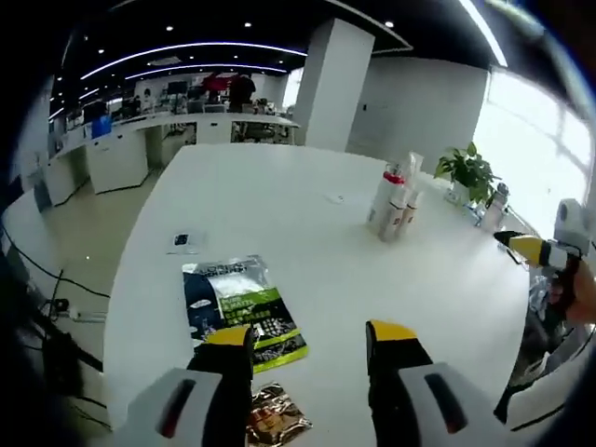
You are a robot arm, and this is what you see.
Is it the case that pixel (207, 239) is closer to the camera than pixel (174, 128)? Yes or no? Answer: yes
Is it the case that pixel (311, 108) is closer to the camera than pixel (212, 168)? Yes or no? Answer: no
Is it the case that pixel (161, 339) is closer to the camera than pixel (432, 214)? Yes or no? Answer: yes
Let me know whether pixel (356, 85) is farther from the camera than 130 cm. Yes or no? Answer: yes
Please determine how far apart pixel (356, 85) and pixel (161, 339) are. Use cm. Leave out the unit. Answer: 311.9
